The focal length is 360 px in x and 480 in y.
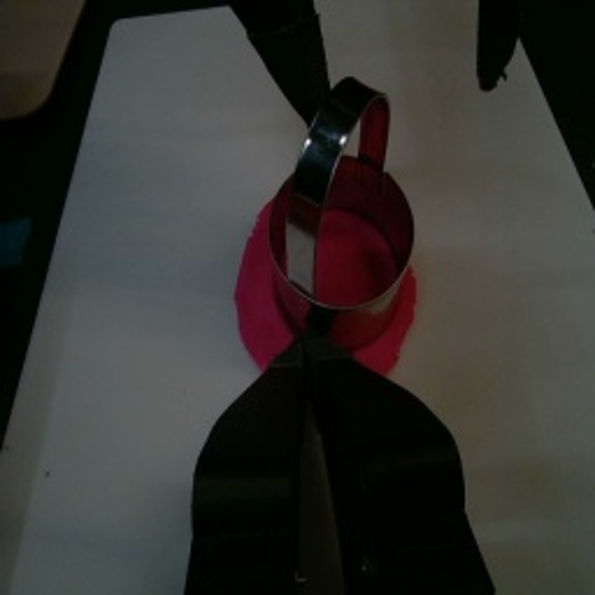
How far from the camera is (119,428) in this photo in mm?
154

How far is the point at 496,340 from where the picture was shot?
159 millimetres

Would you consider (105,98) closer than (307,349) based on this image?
No

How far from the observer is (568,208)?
181 millimetres

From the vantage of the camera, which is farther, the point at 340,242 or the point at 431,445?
the point at 340,242

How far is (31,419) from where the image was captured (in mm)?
160

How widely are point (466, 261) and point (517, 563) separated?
9.6cm

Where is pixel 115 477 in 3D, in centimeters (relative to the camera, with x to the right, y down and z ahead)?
(-7.5, 5.4, 14.7)

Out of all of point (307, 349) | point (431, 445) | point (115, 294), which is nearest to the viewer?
point (431, 445)

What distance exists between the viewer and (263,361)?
14.1 cm

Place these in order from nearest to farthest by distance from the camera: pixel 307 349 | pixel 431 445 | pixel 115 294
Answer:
pixel 431 445
pixel 307 349
pixel 115 294

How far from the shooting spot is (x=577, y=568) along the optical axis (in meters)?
0.128

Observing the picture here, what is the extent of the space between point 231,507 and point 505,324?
5.55 inches

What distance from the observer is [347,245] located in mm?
139

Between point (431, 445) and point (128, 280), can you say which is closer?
point (431, 445)

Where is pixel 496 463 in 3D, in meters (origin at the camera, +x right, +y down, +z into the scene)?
(0.077, 0.047, 0.141)

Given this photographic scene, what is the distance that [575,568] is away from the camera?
128mm

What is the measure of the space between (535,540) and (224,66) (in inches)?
9.88

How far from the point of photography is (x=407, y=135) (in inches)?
8.05

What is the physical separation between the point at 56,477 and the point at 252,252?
0.350ft

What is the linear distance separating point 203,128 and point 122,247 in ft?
0.236

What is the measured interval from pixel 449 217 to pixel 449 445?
13.0cm

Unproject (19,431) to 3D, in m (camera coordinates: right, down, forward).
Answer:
(-0.124, 0.043, 0.159)
